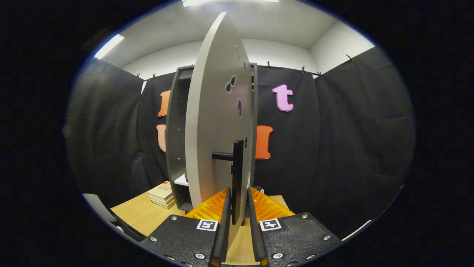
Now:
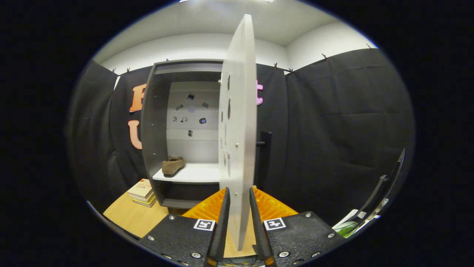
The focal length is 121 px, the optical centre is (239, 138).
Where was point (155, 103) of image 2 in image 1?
[181, 108]
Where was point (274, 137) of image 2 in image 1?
[306, 146]
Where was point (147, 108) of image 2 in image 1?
[173, 112]
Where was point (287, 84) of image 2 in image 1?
[318, 89]
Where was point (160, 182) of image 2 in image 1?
[182, 186]
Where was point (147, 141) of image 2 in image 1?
[172, 145]
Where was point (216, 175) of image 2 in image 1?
hidden
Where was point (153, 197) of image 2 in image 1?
[173, 200]
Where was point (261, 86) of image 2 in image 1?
[291, 92]
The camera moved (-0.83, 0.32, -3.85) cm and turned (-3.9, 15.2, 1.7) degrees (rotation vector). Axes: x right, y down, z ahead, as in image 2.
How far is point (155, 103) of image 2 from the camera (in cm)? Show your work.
In image 1: (181, 108)
Lens distortion: too large to triangulate
Estimated depth ≈ 48.3 cm
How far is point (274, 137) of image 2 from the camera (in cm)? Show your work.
In image 1: (306, 146)
Lens distortion: too large to triangulate
Estimated depth ≈ 109.3 cm
